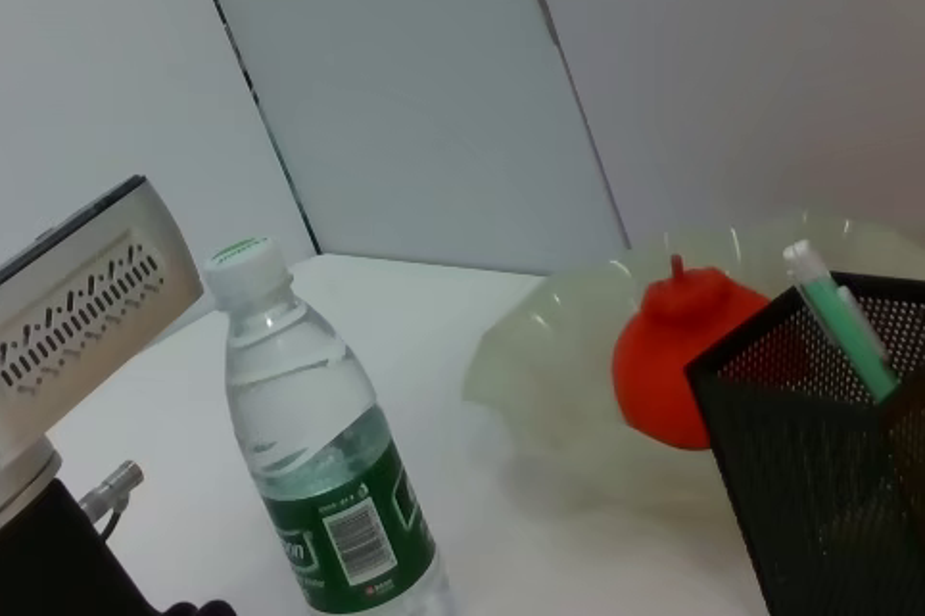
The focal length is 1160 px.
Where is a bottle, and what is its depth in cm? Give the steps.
Position in the image: (323, 465)
Edges: (248, 467), (382, 414)
Size in the image = √((382 - 248)² + (467 - 414)²) = 144 px
Physical size ≈ 5.8 cm
Distance = focal length × physical size / size in the image = 1160 × 5.8 / 144 = 46.7 cm
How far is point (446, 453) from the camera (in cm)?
62.6
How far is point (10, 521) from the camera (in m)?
0.369
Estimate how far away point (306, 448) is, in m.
0.458
